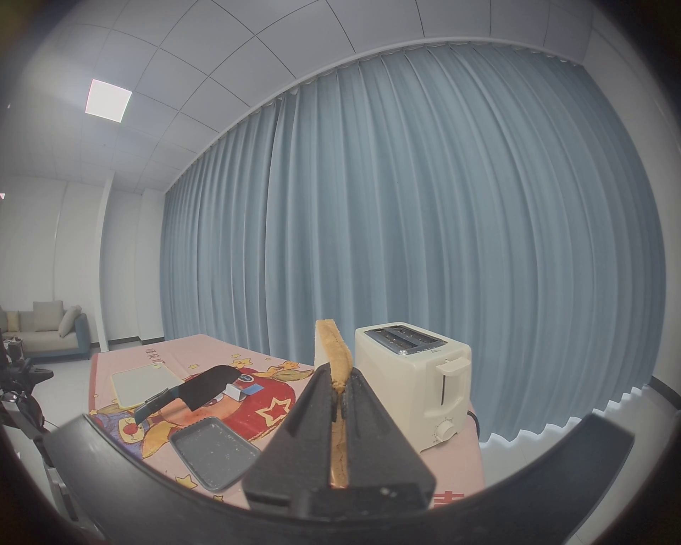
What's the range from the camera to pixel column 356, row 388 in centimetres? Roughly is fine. 7 cm
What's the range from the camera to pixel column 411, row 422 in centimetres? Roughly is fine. 19 cm
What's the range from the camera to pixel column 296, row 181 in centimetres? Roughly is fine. 119 cm
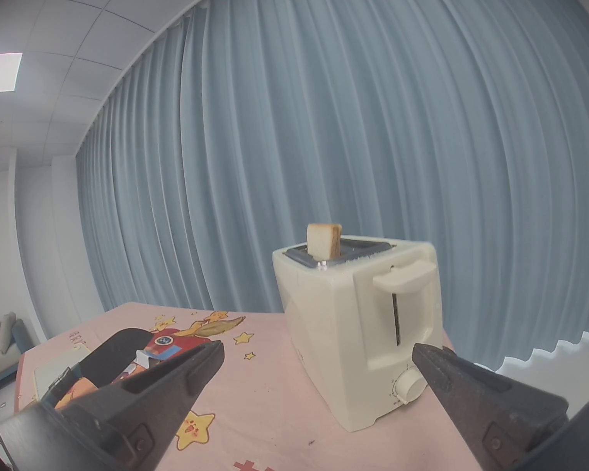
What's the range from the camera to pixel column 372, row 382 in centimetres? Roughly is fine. 13 cm
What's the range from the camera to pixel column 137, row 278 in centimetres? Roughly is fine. 168 cm
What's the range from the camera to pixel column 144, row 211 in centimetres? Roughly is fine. 143 cm
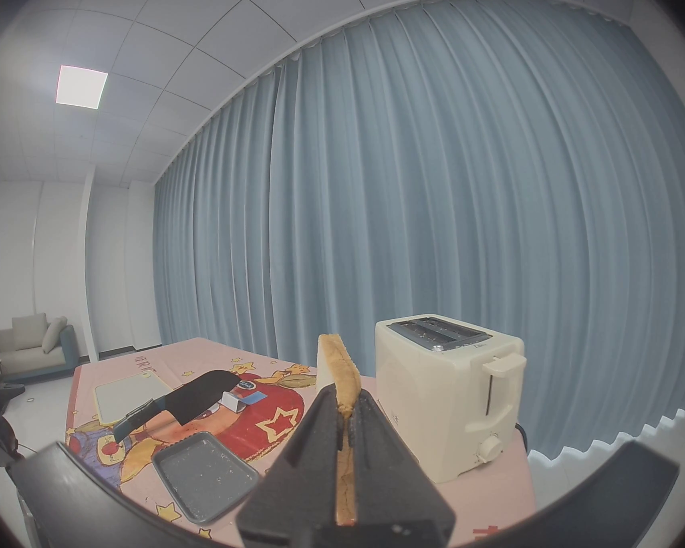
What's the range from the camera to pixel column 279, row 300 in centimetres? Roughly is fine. 123 cm
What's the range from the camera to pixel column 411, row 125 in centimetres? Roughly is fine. 88 cm
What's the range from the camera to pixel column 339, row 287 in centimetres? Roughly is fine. 105 cm
